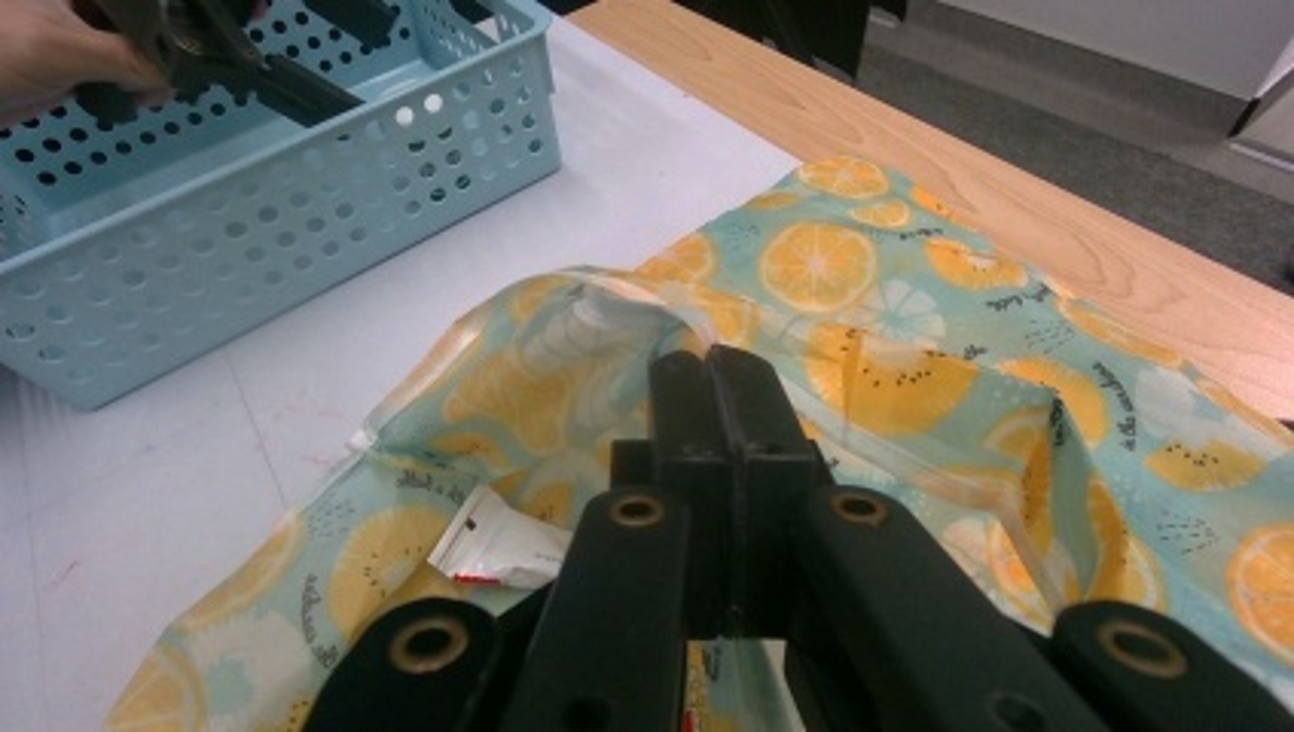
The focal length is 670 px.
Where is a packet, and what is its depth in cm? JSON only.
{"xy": [495, 547], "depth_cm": 22.5}
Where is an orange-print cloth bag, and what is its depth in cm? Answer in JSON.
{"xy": [920, 306], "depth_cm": 28.0}
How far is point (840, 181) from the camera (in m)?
0.34
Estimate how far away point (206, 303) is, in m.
0.30
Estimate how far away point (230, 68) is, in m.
0.27
